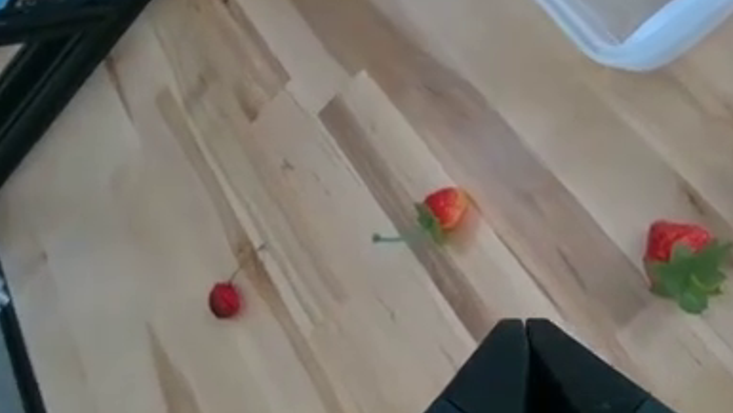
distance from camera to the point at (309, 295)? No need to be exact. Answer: That's 387 millimetres.
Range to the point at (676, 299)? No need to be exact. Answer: It's 245 millimetres away.
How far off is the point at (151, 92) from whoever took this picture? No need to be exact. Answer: Roughly 526 millimetres.
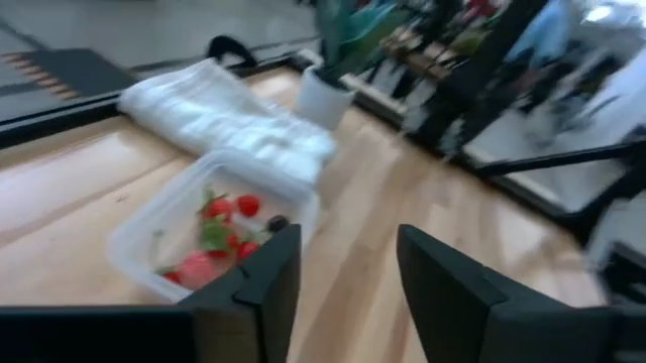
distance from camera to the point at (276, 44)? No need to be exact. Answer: That's 3742 millimetres.
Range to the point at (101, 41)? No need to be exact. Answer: It's 2230 millimetres away.
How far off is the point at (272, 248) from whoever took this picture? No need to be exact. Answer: Roughly 85 millimetres.
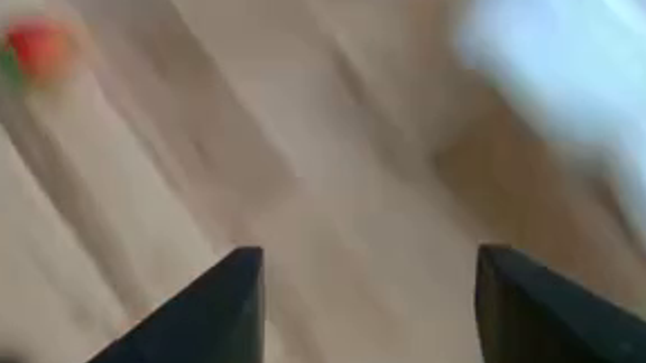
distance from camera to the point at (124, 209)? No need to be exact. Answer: That's 295 millimetres.
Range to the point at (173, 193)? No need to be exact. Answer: It's 293 millimetres away.
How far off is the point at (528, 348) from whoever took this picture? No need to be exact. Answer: Roughly 86 millimetres.
